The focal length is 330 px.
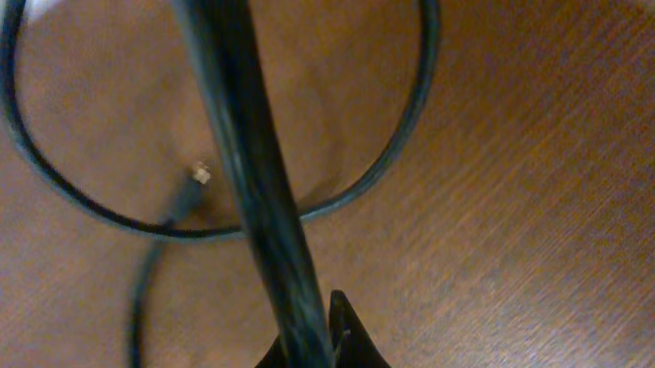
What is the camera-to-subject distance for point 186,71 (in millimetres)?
193

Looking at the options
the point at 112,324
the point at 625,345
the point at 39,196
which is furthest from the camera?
the point at 39,196

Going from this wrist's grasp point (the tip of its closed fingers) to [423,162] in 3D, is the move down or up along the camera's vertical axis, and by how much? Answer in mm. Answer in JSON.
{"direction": "up", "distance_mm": 45}

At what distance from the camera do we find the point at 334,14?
0.19 meters

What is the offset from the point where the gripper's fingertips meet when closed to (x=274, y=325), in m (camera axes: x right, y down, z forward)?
(-0.023, 0.031, 0.059)

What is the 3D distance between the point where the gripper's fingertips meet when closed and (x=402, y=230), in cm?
7.5

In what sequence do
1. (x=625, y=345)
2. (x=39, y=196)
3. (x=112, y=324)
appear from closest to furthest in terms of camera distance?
(x=625, y=345) → (x=112, y=324) → (x=39, y=196)

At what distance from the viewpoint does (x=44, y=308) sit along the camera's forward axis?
167mm

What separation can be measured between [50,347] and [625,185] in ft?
0.94

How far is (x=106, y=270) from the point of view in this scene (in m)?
0.17

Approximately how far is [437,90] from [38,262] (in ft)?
0.75

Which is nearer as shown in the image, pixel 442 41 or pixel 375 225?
pixel 375 225

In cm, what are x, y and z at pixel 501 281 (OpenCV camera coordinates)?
(8.0, 4.5, 14.9)

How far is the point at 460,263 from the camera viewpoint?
6.02 inches

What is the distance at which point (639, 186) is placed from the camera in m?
0.15

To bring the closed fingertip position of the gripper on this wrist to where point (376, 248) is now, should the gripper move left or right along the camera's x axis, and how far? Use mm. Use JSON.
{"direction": "right", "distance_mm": 25}

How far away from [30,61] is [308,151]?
18.9 centimetres

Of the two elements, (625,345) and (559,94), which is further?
(559,94)

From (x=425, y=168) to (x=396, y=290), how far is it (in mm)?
61

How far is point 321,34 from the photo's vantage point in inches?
7.47

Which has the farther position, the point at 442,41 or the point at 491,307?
the point at 442,41

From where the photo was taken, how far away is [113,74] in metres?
0.20

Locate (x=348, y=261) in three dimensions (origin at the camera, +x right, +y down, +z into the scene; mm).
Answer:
(11, 37, 158)

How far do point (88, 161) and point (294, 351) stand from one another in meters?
0.18

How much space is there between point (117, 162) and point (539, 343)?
0.23m

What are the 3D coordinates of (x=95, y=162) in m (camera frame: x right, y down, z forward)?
(-0.128, -0.012, 0.184)

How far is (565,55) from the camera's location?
0.17 meters
